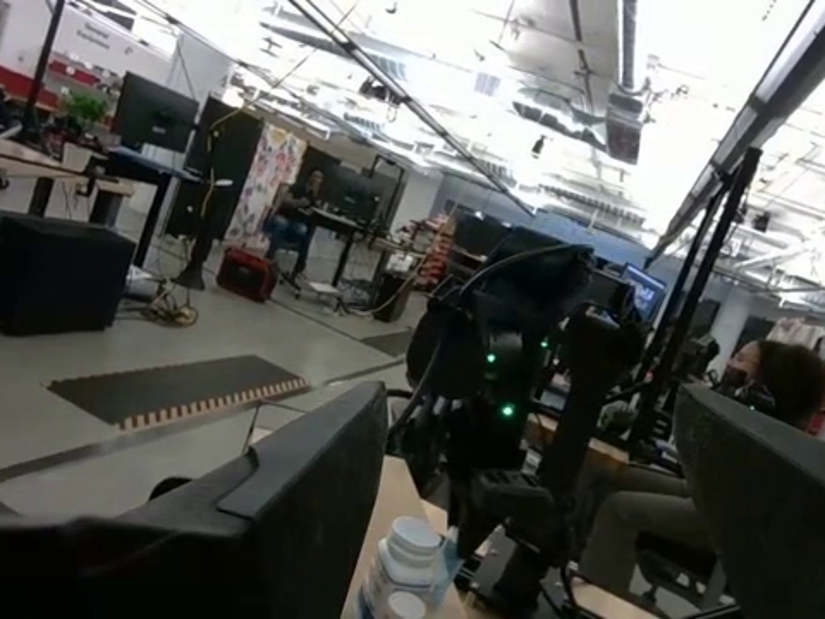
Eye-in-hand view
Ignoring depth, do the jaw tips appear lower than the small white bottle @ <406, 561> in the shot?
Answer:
No.
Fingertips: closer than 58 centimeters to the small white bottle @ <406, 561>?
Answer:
Yes.
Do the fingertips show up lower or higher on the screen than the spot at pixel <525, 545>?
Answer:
Higher.
